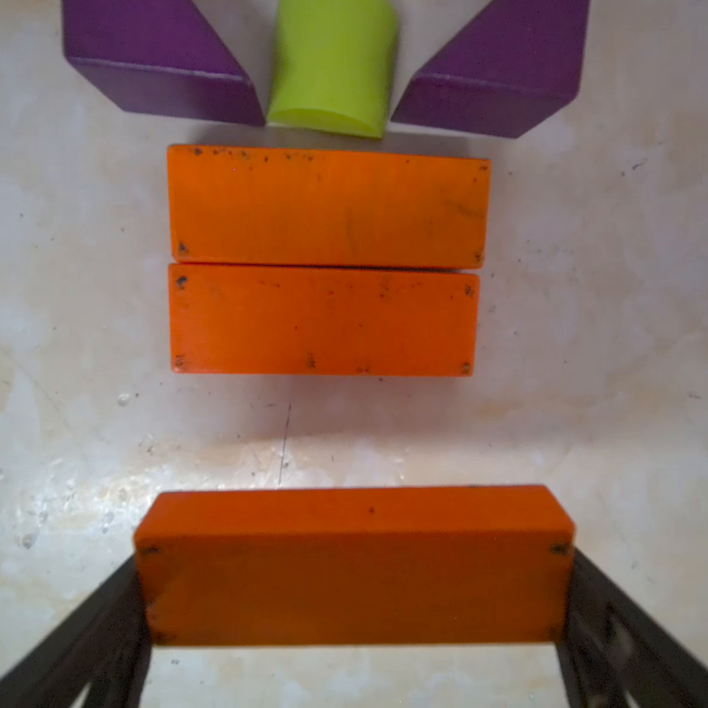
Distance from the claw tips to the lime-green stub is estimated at 12 centimeters.
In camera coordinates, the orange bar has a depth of 8 centimeters.
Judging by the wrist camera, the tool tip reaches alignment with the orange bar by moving up.
